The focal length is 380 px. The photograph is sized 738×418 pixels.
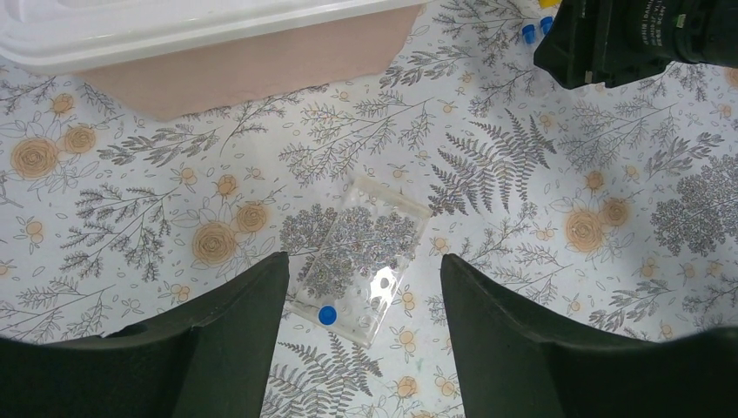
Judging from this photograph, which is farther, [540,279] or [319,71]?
[540,279]

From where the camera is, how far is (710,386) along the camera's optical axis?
37 millimetres

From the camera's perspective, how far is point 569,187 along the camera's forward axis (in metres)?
0.389

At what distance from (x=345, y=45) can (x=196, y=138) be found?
17.2 cm

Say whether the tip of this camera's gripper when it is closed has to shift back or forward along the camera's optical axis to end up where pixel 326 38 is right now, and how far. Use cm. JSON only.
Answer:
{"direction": "forward", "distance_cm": 12.5}

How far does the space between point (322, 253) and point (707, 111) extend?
1.507 ft

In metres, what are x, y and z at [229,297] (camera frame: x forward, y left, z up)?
(0.096, 0.037, -0.022)

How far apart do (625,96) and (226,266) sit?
0.458 m

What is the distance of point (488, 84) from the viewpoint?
398 millimetres

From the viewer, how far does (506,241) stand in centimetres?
37.3

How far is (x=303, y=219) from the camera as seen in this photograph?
0.356 meters

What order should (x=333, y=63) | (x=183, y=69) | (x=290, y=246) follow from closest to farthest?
(x=183, y=69) → (x=333, y=63) → (x=290, y=246)

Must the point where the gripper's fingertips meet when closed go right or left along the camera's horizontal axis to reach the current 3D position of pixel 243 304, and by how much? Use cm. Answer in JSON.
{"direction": "left", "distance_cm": 3.1}

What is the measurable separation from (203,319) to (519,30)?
449mm

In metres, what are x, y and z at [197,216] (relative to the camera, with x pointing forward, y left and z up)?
(0.347, 0.161, -0.003)

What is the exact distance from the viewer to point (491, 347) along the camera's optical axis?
3.56 inches

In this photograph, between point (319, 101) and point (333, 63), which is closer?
point (333, 63)

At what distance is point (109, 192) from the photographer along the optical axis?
0.343 metres

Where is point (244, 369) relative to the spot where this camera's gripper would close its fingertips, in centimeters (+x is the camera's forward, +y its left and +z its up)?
(-5.0, 3.1, -2.3)

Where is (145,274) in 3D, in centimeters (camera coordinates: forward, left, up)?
(33.5, 20.3, -5.6)

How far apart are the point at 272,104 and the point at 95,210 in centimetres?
19.0

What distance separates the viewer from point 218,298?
9.7cm

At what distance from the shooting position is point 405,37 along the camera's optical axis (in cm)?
30.7

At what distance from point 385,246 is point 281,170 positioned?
12.5 centimetres

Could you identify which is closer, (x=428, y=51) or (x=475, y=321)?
(x=475, y=321)

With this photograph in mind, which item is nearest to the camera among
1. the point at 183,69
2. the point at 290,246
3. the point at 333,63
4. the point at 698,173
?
the point at 183,69

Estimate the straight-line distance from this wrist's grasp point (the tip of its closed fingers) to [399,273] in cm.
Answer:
21.4
